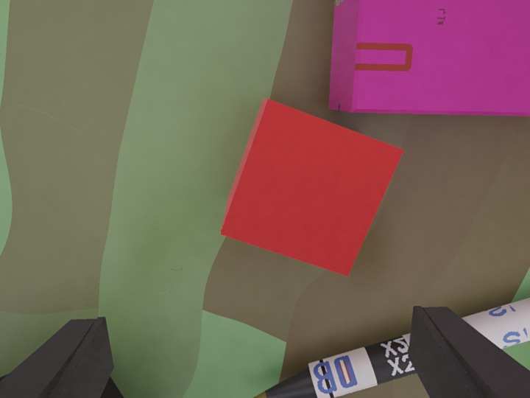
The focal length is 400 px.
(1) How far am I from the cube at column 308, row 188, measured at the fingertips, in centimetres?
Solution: About 4.3cm
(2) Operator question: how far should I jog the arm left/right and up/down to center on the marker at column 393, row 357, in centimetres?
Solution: Right by 4.1cm, down by 1.8cm
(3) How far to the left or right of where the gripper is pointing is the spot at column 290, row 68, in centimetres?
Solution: Right by 0.9cm
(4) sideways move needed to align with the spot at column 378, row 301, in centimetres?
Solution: Right by 3.8cm
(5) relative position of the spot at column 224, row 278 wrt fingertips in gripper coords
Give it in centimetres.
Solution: Left by 1.1cm, up by 0.4cm, forward by 2.4cm
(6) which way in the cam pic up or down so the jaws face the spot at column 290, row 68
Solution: Up
